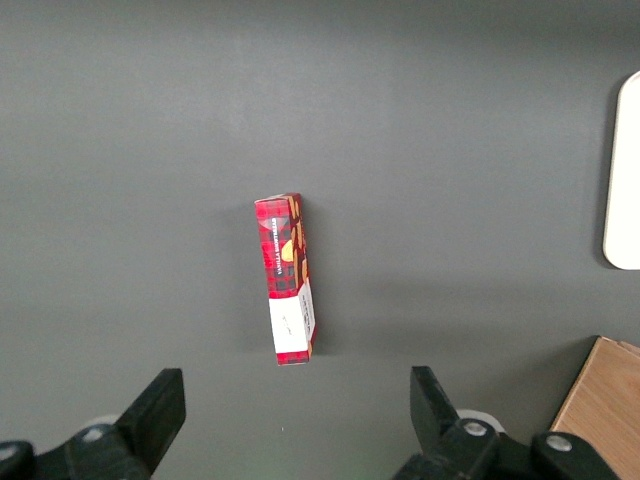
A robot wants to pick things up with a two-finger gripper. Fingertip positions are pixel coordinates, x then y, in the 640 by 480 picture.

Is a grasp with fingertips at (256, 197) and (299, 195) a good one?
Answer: No

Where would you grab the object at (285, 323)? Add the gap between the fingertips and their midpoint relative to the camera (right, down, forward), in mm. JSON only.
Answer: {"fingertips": [[263, 282], [308, 278]], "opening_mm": 55, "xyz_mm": [-45, 43, 471]}

